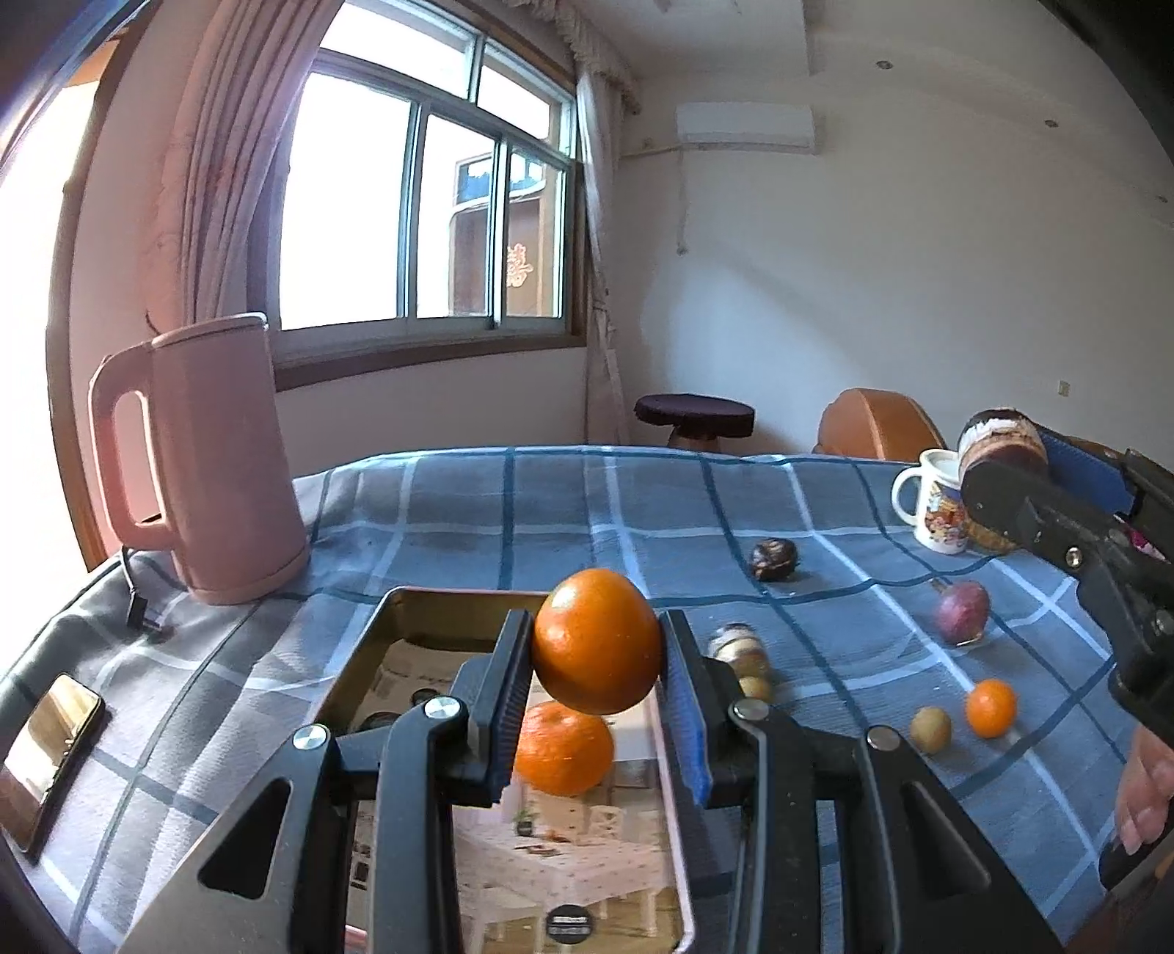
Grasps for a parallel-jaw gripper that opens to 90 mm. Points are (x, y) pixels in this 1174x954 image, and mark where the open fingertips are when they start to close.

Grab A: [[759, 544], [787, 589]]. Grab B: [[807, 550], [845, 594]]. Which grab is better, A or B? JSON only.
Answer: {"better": "A", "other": "misses"}

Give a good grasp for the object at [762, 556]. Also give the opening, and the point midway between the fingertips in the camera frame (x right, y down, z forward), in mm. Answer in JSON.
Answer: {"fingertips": [[741, 546], [795, 587]], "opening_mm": 74, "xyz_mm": [150, 51, 363]}

